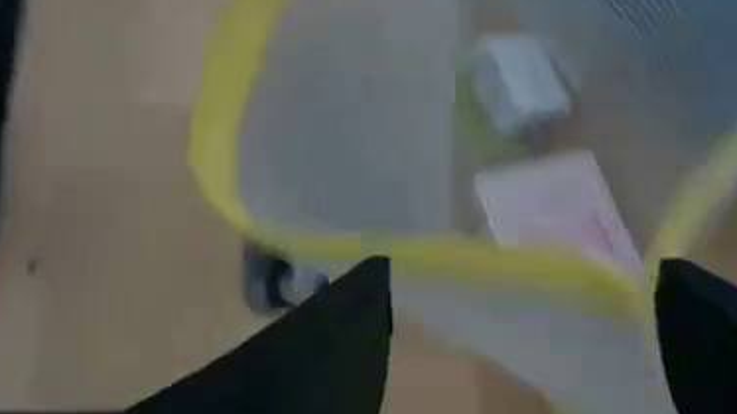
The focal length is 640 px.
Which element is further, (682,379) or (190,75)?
(190,75)

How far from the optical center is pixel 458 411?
12.13 inches

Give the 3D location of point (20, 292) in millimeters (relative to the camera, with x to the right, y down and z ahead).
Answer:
(-174, 43, 353)

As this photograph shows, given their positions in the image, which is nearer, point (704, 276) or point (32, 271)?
point (704, 276)

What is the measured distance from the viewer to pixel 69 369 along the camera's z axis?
1.112 feet

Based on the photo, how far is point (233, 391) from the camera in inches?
2.57

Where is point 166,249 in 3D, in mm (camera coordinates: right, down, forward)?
(-103, 21, 350)

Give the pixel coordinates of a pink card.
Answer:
[550,215]

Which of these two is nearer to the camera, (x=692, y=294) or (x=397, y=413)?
(x=692, y=294)

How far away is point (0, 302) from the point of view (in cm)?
35.3

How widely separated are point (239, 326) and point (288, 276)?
34mm

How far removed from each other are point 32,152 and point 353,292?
13.36 inches

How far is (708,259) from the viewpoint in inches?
12.30

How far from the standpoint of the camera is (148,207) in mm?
358

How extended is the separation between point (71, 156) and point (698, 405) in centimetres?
35.8

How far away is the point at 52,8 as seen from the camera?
1.319ft

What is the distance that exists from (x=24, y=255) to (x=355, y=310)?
12.79 inches

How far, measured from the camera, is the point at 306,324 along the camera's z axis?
0.265 feet
